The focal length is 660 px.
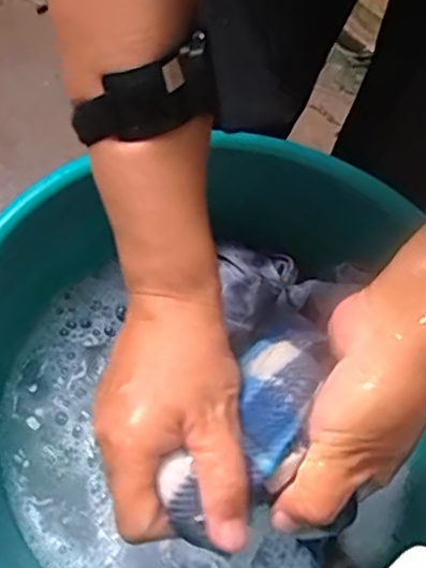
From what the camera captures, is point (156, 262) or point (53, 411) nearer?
point (156, 262)

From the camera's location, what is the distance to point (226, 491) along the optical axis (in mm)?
322

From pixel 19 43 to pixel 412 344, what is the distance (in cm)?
118.9

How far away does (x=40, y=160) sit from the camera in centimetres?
107.2

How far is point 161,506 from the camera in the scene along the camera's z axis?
13.03 inches

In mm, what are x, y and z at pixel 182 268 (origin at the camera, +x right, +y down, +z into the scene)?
(-16, -8, 342)

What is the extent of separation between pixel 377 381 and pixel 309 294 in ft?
0.63

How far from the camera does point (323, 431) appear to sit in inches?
13.02

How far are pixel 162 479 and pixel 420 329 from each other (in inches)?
5.55

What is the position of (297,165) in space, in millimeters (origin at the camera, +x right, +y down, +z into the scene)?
(63, -92, 521)

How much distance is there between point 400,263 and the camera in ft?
1.14

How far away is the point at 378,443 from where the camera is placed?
0.33m

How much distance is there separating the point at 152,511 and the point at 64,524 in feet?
0.50

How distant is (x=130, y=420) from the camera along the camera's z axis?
330 mm

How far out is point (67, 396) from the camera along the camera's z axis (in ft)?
1.59

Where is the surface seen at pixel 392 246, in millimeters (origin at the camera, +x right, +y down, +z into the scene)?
(127, -28, 504)

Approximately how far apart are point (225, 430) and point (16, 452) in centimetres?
20.5

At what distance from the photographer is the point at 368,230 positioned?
0.51 m

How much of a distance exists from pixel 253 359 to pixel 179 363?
54 millimetres

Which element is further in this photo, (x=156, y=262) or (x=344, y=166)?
(x=344, y=166)
